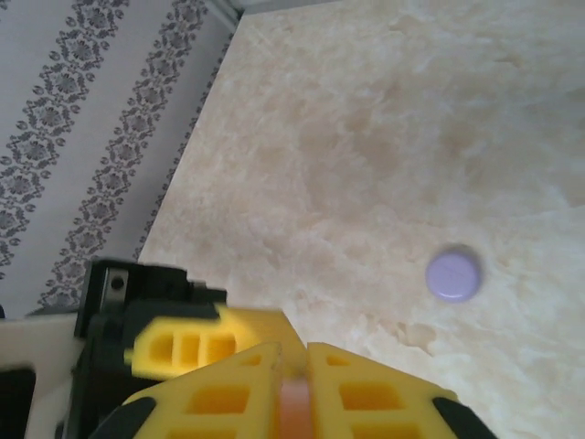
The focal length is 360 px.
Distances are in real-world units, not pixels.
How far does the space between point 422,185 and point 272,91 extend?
314mm

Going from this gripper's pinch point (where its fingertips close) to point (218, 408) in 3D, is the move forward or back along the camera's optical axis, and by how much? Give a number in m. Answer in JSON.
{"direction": "back", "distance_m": 0.021}

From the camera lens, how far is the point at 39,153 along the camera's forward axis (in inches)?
22.64

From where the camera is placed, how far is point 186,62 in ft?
2.37

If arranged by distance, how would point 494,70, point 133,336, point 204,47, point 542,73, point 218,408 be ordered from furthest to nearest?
point 204,47 → point 494,70 → point 542,73 → point 133,336 → point 218,408

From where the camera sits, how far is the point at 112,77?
629 millimetres

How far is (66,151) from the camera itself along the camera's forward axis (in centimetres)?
60.3

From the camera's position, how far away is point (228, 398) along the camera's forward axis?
7.2 cm

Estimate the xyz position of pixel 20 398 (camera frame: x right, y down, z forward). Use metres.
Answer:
(-0.090, 0.058, 0.117)

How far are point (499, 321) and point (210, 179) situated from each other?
47.1 centimetres

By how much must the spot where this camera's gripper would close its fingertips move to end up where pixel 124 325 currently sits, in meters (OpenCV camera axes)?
(-0.064, 0.003, 0.042)

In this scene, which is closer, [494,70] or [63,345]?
[63,345]

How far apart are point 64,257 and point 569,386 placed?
730 mm

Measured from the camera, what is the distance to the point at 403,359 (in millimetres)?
361

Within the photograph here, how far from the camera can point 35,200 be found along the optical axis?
0.59m

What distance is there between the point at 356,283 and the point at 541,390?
0.19 metres

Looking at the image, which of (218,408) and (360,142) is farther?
(360,142)

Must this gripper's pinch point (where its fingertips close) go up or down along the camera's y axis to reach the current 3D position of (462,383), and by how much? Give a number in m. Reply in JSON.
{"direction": "down", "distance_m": 0.112}

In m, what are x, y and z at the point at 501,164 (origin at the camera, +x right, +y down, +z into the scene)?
(0.211, -0.060, 0.361)

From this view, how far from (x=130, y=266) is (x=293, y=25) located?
1.891 feet

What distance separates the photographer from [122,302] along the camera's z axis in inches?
6.23

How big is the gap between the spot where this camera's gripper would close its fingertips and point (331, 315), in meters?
0.34

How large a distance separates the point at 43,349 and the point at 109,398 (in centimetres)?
3.0

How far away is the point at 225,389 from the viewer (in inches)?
2.79

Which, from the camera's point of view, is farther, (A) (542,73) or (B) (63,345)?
(A) (542,73)

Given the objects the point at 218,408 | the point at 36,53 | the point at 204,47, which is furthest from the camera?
the point at 204,47

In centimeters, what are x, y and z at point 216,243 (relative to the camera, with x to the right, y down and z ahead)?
(-12.0, 3.2, 56.5)
